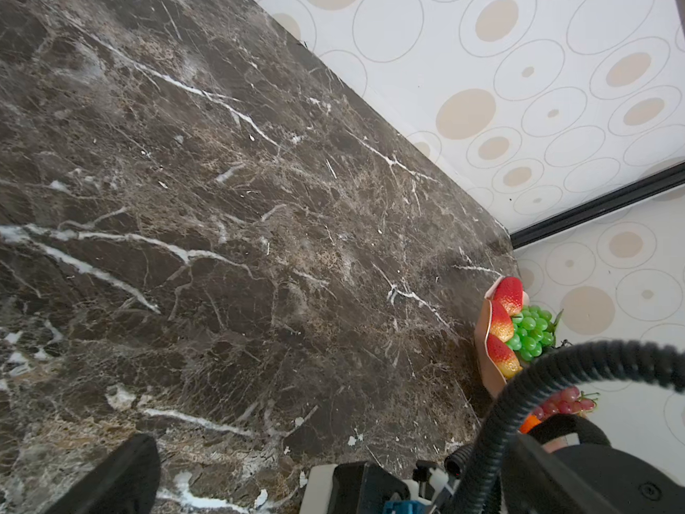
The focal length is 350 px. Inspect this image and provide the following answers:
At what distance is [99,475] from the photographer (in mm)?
74

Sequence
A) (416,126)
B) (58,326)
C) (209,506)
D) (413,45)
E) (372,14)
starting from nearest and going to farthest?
(58,326) < (209,506) < (372,14) < (413,45) < (416,126)

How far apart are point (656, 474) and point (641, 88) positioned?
708 millimetres

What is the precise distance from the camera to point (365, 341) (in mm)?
391

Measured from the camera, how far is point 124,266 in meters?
0.239

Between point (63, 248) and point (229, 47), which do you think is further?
point (229, 47)

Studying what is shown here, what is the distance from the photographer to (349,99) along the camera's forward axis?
56.0 centimetres

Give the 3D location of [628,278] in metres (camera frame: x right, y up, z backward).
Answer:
(0.616, -0.043, -0.785)

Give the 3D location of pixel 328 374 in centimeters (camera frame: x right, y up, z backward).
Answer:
(-1.4, -10.4, -33.7)

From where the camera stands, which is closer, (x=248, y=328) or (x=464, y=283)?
(x=248, y=328)

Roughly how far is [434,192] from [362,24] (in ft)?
0.972

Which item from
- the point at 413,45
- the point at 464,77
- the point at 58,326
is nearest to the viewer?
the point at 58,326

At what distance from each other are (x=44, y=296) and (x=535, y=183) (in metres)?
0.884

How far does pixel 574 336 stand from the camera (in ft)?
2.695

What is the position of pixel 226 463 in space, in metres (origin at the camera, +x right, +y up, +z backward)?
(-0.081, -0.134, -0.244)

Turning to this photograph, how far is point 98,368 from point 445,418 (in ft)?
1.260

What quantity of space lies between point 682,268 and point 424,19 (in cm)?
69.2

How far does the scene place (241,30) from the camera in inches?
16.58

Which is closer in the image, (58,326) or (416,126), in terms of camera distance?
(58,326)

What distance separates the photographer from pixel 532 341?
0.554 metres

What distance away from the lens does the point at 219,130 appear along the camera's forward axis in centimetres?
34.3

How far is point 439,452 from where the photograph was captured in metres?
0.417

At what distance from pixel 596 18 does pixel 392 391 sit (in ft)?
1.892
